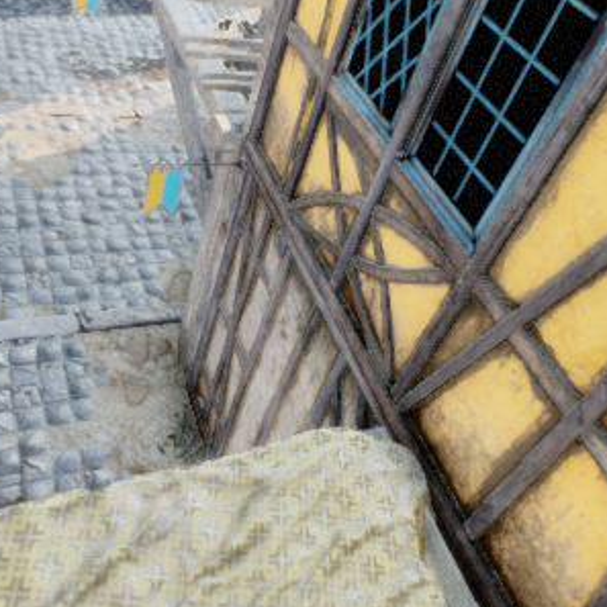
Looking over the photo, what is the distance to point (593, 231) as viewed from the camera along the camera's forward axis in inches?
88.3

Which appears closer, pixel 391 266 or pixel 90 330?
pixel 391 266

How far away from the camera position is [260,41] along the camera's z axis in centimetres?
617

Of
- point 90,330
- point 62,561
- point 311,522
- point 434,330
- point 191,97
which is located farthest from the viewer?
point 90,330

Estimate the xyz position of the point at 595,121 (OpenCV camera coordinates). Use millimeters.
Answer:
(986, -621, 2179)

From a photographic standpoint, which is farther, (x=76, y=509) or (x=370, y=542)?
(x=370, y=542)

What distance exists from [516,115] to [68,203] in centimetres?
686

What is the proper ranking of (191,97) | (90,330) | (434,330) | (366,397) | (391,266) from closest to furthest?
(434,330)
(391,266)
(366,397)
(191,97)
(90,330)

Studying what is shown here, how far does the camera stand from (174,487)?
2.71m

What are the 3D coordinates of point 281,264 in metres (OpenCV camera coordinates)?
(-0.16, -0.29, 4.58)

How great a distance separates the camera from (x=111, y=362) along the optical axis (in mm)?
6773

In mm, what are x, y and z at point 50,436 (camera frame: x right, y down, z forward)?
(-2319, 1189, 6056)

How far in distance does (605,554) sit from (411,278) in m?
1.38

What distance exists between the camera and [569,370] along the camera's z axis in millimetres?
2411

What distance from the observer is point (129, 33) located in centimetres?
1163

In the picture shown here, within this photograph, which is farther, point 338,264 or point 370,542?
point 338,264

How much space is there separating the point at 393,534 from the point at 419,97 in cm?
192

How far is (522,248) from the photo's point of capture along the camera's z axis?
254 cm

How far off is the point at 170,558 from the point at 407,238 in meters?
1.74

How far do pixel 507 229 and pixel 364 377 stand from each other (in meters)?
1.33

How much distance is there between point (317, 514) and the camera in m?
2.81

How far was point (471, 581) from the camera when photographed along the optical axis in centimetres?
303

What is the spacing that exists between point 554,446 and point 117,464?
14.9 ft
